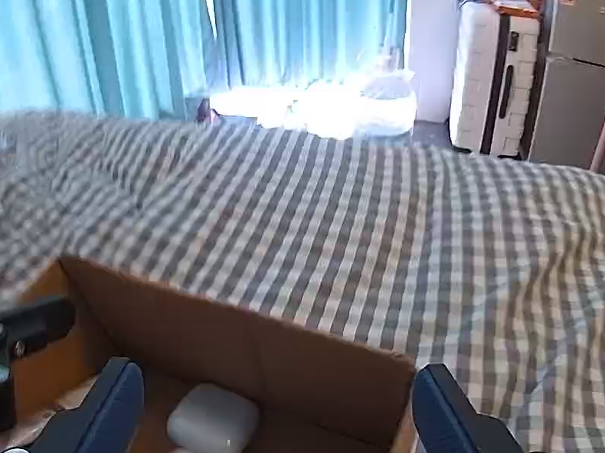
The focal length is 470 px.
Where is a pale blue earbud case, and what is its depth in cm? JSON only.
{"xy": [213, 423], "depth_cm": 26.8}
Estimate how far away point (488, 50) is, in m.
1.483
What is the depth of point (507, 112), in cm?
159.9
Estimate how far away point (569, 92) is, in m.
1.476
